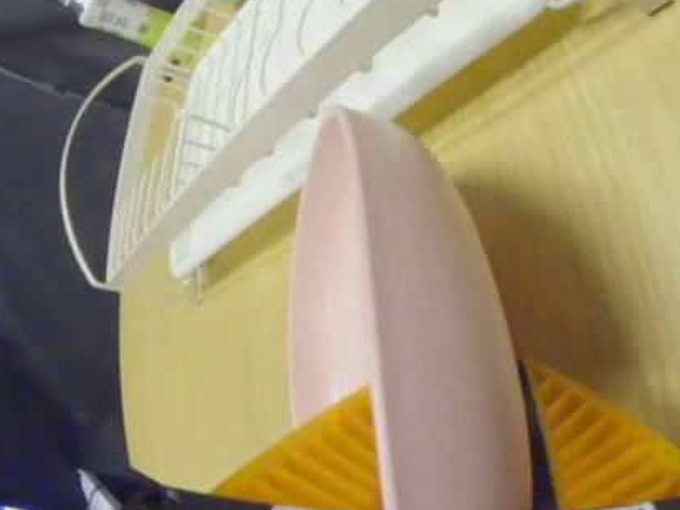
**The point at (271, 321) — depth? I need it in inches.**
13.2 inches

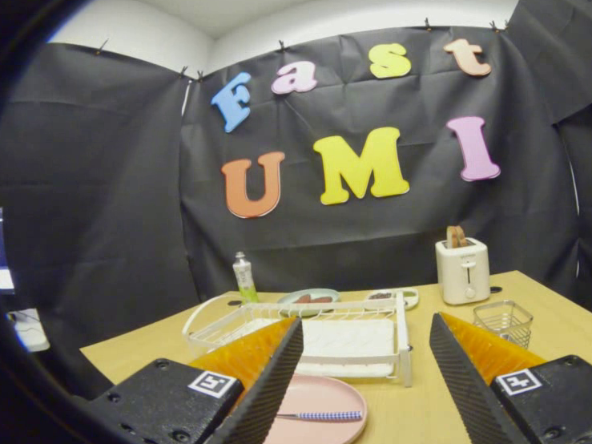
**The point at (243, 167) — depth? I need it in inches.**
46.1 inches

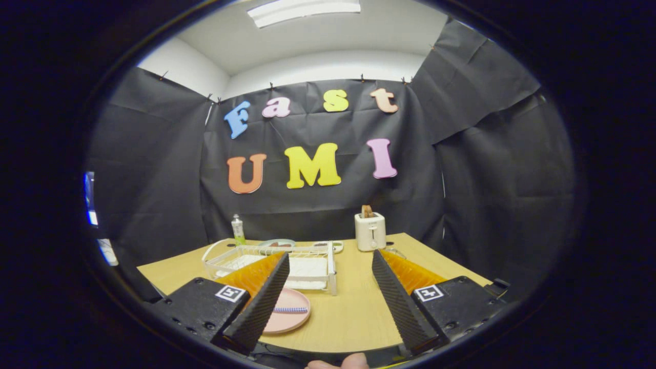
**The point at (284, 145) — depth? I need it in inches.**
42.5 inches

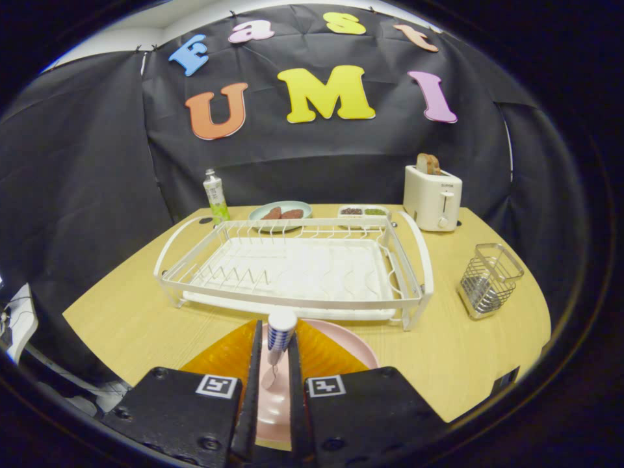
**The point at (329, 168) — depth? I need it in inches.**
31.7 inches

